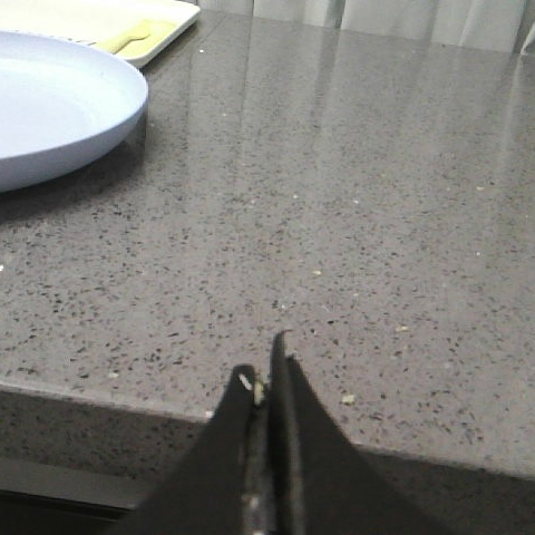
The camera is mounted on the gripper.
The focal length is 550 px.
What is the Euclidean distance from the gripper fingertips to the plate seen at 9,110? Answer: 308 millimetres
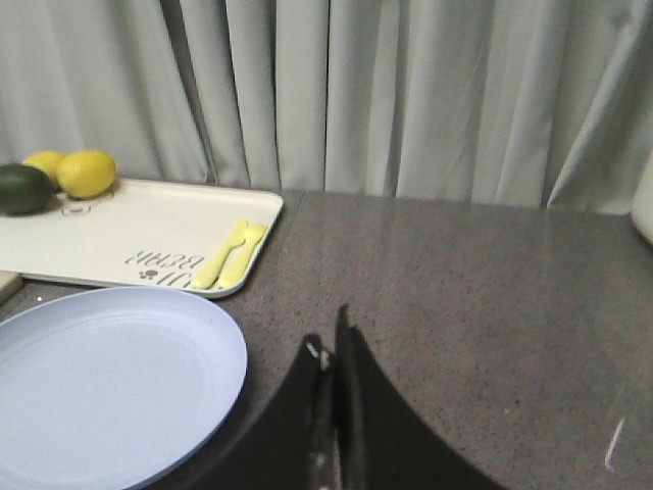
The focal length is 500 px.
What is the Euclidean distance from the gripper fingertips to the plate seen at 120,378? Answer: 358 millimetres
